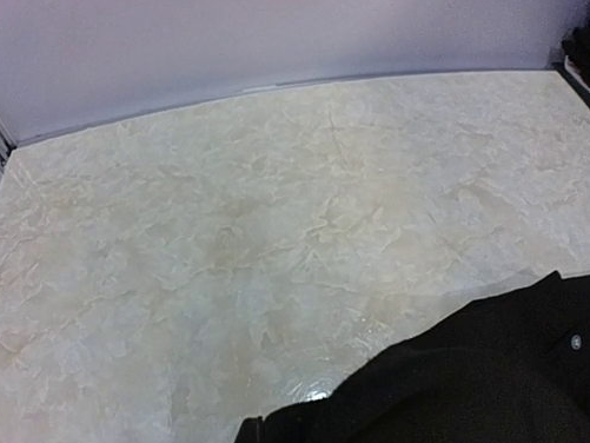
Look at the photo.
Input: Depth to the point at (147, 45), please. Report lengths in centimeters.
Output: 42.4 cm
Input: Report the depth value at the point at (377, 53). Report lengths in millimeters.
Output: 495 mm
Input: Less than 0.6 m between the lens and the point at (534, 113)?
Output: Yes
